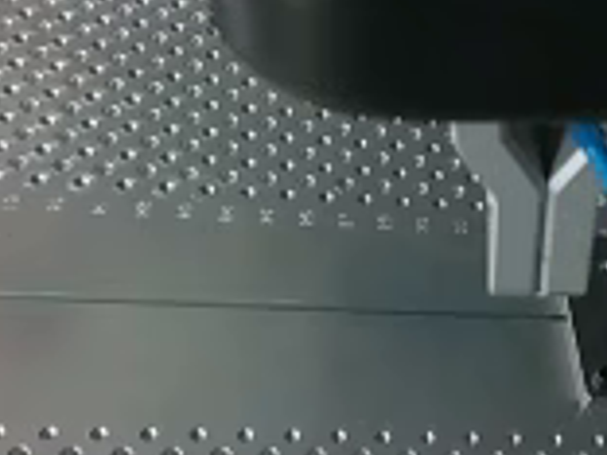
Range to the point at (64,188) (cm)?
59.3 centimetres

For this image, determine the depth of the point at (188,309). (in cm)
55.6 centimetres

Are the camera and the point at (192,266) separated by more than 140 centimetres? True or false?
false

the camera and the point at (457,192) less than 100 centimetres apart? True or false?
true

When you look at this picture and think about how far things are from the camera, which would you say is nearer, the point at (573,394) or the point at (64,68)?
the point at (573,394)

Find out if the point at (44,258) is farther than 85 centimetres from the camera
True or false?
false

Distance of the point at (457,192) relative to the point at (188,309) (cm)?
15.9 centimetres

